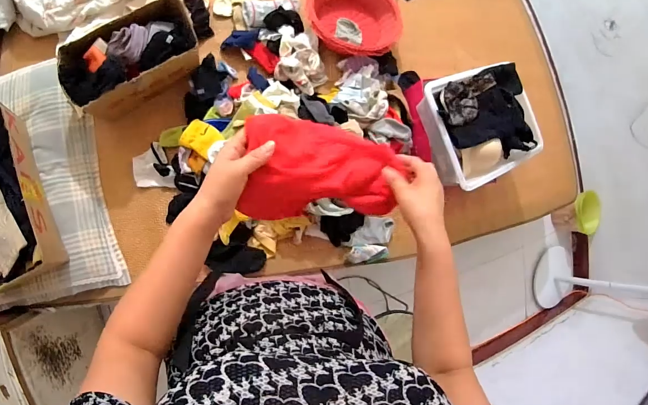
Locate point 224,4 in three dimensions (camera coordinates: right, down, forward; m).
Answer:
(-0.286, -0.580, 0.857)

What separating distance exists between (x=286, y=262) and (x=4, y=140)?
0.767 meters

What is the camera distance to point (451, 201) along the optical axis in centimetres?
96.6

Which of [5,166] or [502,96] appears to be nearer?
[5,166]

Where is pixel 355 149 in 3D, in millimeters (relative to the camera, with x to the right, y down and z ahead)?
(46, -77, 498)

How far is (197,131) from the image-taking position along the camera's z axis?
767 millimetres

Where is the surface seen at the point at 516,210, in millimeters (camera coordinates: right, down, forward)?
(649, 40, 1027)

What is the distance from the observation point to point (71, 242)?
0.686m

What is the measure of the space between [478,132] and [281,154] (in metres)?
0.562

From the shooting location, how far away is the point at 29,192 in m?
0.556

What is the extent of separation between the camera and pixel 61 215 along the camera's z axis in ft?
2.213

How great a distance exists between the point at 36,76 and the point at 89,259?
533 millimetres

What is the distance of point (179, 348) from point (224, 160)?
0.249m

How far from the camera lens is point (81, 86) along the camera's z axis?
58.6 centimetres

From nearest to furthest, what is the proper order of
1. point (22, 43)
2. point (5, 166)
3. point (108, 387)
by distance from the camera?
point (108, 387)
point (5, 166)
point (22, 43)

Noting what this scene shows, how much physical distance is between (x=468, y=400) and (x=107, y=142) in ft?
3.134

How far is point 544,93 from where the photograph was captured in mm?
1139

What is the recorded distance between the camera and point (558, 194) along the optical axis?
1.091 metres

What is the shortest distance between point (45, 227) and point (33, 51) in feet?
2.026

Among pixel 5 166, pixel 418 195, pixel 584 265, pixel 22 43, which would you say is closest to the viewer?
pixel 418 195

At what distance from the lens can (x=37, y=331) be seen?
64.4cm

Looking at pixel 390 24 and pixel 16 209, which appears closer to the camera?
pixel 16 209

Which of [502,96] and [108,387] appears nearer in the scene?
[108,387]
